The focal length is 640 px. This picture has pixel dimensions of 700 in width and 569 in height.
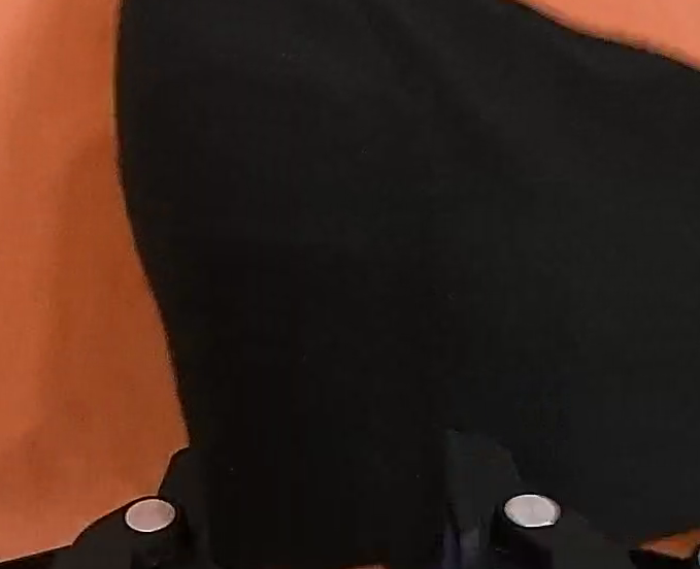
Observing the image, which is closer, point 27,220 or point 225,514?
point 225,514

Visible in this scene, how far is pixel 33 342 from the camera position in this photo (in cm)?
15.3

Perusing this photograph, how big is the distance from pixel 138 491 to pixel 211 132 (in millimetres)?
91

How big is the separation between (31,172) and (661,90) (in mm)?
260

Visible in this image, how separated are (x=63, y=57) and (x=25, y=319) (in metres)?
0.089

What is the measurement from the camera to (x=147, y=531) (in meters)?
0.079

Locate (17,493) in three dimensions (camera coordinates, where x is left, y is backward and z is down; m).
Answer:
(0.082, -0.137, 0.053)

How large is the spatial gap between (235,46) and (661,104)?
19.7cm

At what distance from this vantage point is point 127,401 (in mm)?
158

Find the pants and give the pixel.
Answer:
[444, 213]

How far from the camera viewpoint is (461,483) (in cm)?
9.5

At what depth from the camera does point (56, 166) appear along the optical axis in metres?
0.172

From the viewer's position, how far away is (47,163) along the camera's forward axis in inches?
6.72

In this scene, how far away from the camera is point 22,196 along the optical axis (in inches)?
6.46

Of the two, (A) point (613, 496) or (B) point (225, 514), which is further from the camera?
(A) point (613, 496)

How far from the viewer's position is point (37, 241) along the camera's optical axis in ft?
0.532

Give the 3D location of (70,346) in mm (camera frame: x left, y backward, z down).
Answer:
(73, -157, 17)
